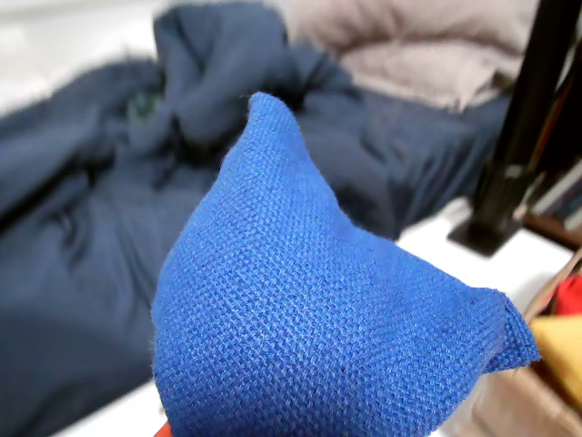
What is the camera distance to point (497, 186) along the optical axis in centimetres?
23.0

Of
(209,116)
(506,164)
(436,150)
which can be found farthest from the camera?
(436,150)

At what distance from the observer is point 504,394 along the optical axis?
0.128 metres

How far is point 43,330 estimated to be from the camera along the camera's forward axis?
0.266 meters

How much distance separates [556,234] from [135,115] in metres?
0.770

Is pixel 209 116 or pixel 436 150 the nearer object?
pixel 209 116

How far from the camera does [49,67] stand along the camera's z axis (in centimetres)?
74.6

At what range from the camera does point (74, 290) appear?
0.283m

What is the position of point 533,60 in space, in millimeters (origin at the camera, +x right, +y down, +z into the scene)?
(148, -99, 188)

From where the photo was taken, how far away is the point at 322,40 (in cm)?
74.0

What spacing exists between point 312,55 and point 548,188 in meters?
0.459

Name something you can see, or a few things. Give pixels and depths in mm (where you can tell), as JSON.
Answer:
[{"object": "dark post", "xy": [519, 137], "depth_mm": 211}, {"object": "box", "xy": [509, 405], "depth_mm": 127}, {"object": "bag", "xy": [317, 310]}]

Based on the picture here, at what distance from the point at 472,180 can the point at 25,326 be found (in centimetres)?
64.5

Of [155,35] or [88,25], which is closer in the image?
[155,35]

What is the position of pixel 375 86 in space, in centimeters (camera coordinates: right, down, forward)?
(19.2, -30.2, 69.9)

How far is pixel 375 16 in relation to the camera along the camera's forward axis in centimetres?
66.4

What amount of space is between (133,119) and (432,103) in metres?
0.577

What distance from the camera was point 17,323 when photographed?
26.6 cm
